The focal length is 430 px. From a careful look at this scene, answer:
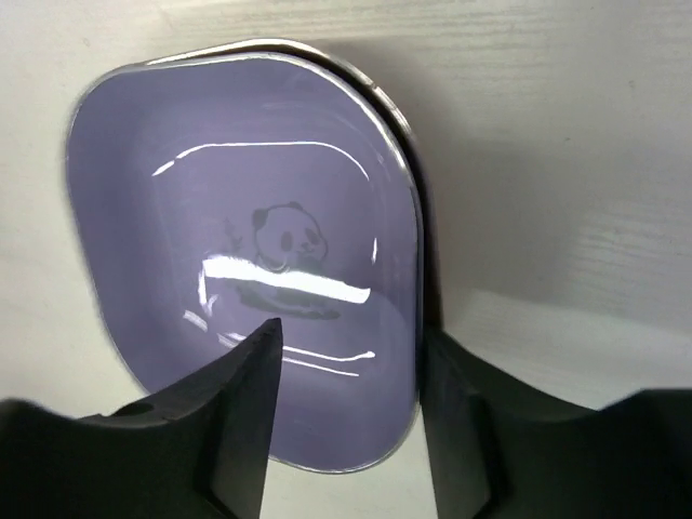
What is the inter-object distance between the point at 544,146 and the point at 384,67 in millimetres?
58

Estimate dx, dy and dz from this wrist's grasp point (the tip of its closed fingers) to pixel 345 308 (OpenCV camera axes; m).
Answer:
(0.000, -0.004, 0.030)

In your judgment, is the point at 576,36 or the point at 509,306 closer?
the point at 576,36

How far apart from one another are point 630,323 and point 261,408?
0.424 ft

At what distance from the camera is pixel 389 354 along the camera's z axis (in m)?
0.173

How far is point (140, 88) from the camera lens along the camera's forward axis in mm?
149

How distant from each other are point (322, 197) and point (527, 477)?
0.396 ft

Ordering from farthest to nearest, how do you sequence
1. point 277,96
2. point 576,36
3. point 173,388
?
point 277,96 > point 576,36 > point 173,388

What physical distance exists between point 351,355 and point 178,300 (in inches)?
3.48

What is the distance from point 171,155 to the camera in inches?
6.87

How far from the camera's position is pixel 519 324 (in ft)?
0.545

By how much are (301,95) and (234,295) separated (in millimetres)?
100

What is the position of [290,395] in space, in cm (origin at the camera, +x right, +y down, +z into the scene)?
(-2.8, 6.0, 19.3)

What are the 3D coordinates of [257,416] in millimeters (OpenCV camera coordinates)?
(-24, 39, 107)

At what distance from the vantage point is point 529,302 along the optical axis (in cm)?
16.0

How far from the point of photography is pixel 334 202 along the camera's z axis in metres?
0.159

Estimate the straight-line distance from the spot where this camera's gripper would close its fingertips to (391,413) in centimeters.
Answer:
4.2

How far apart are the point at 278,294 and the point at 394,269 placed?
0.191 ft

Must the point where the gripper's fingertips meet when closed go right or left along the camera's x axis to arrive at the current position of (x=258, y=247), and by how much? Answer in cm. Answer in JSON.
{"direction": "left", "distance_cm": 3.7}

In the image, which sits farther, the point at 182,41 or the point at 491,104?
the point at 182,41

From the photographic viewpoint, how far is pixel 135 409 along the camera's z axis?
74 mm

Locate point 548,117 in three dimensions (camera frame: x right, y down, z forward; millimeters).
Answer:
(61, -45, 130)

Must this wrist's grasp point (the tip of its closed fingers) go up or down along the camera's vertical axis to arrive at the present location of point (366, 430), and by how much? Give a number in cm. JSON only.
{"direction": "down", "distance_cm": 4.4}

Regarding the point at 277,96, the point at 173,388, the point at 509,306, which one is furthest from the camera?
the point at 509,306

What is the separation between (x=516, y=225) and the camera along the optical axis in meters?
0.149

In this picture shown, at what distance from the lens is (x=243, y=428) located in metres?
0.092
